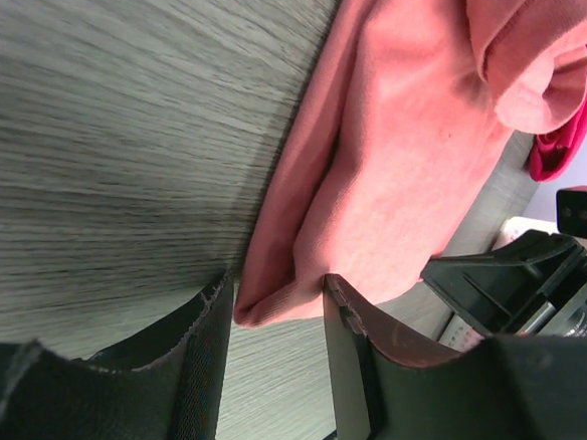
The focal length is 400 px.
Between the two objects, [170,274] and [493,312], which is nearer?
[170,274]

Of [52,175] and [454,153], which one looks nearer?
[52,175]

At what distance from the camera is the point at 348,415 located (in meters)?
0.090

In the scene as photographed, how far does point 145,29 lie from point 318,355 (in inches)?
8.81

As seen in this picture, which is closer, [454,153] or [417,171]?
[417,171]

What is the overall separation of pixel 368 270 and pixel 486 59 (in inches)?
3.98

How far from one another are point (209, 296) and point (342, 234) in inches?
2.48

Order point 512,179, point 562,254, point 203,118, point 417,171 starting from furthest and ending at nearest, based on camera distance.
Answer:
point 512,179, point 562,254, point 417,171, point 203,118

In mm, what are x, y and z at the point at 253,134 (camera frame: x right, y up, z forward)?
(-13, 27, 126)

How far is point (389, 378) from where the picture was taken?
5.7 cm

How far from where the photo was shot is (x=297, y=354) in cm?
23.3

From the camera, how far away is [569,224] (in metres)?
0.345

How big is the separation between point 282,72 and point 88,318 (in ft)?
0.305

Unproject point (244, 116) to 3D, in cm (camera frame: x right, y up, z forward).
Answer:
(-1.5, 3.1, 11.9)

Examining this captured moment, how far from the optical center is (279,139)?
13.6cm

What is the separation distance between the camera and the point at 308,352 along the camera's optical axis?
9.61 inches

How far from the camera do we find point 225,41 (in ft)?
0.338

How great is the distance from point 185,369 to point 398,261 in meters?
0.164

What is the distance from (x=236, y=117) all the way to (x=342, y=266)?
80mm

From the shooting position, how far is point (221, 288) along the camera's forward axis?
0.389 feet

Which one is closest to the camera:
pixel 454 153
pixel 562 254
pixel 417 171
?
pixel 417 171

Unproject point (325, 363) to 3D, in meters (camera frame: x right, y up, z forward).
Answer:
(0.022, -0.102, 0.279)

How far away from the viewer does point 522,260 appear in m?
0.301
